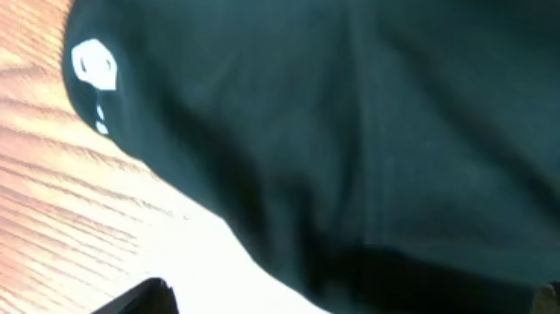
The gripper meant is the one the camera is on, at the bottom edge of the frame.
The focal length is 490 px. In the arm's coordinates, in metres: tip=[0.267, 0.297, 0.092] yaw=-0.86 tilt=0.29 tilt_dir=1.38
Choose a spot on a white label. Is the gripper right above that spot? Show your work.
White label: pixel (93, 64)
Where the gripper would land: (399, 167)
Gap right in the image ≈ -0.132 m
Gap up in the image ≈ 0.036 m
Image right, in the arm's axes = (cos(yaw), sin(yaw)) = (cos(-0.86), sin(-0.86)) = (0.652, -0.758)
Image up, in the arm's axes = (-sin(yaw), cos(yaw)) = (0.758, 0.652)
Move = gap right × image right + gap up × image up = -0.132 × (0.652, -0.758) + 0.036 × (0.758, 0.652) = (-0.059, 0.124) m
New position = tip + move = (0.267, 0.297) + (-0.059, 0.124) = (0.208, 0.421) m
Distance to move = √((-0.059)² + 0.124²) = 0.137 m
Lined up (within 0.02 m)? 0.137 ≥ 0.02, so no
